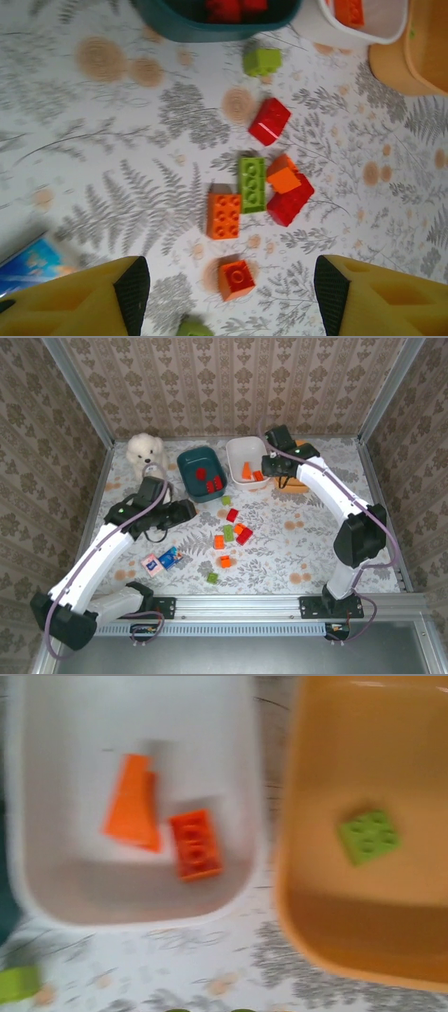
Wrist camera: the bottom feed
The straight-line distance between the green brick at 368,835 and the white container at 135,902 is 17.9 cm.
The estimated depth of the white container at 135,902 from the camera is 29.0 cm.
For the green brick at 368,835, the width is 3.6 cm.
